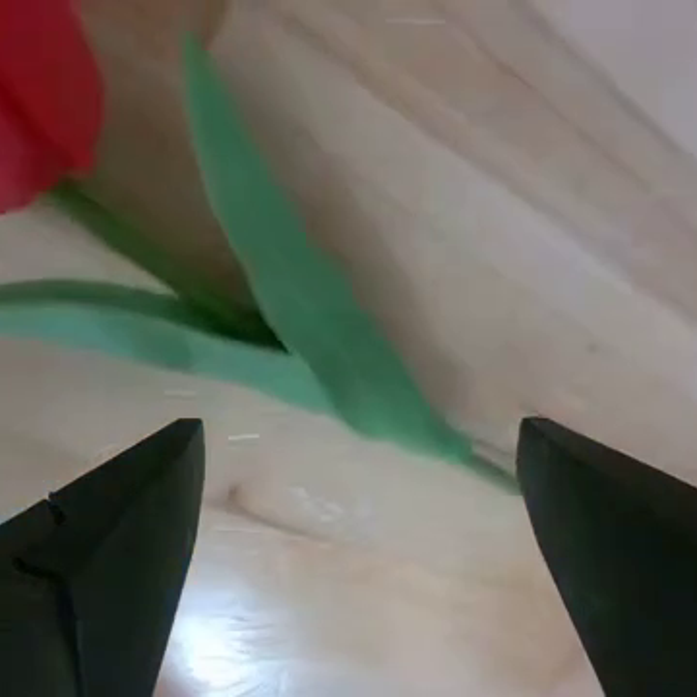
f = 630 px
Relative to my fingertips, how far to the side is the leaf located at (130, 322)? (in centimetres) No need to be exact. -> Estimate: 4 centimetres to the left.
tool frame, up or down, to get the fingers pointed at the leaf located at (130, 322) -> It's up in the gripper's frame.
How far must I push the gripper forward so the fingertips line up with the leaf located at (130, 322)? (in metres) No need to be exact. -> 0.01 metres.
